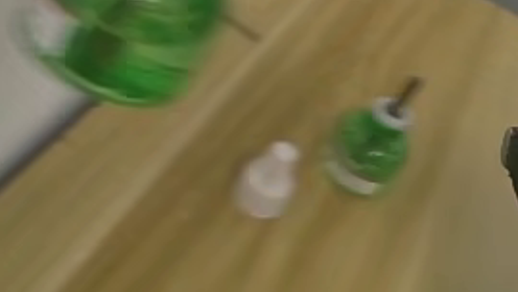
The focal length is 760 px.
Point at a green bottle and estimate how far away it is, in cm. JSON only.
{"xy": [369, 145], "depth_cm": 42.3}
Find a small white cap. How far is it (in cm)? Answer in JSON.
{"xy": [267, 183], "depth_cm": 39.1}
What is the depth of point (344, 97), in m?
0.48
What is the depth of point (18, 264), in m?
0.33
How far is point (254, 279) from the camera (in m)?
0.36
